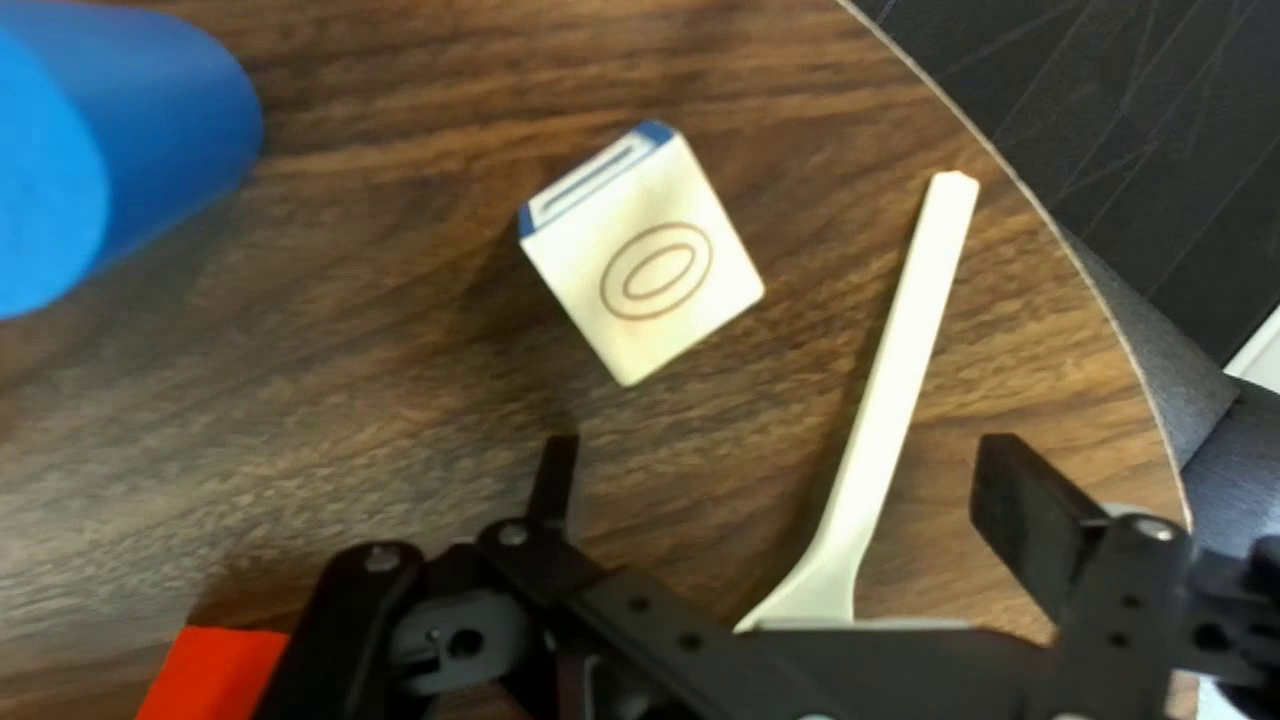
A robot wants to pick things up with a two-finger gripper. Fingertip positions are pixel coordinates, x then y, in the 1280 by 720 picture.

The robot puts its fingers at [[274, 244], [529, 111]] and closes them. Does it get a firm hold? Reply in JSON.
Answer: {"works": false, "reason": "slips"}

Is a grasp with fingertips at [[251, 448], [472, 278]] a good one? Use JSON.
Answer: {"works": false, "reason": "misses"}

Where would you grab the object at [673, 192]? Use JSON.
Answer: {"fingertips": [[507, 315], [743, 155]]}

